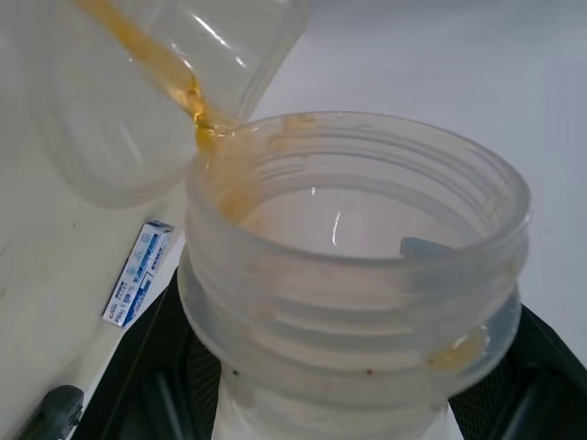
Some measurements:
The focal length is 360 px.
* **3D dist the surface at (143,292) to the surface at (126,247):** 3.2 inches
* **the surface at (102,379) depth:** 2.4 inches
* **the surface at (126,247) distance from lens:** 19.5 inches
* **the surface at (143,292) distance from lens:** 21.1 inches
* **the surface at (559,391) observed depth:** 2.4 inches
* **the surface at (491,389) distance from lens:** 2.7 inches
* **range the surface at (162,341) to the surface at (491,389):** 2.4 inches
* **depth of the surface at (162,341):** 2.5 inches
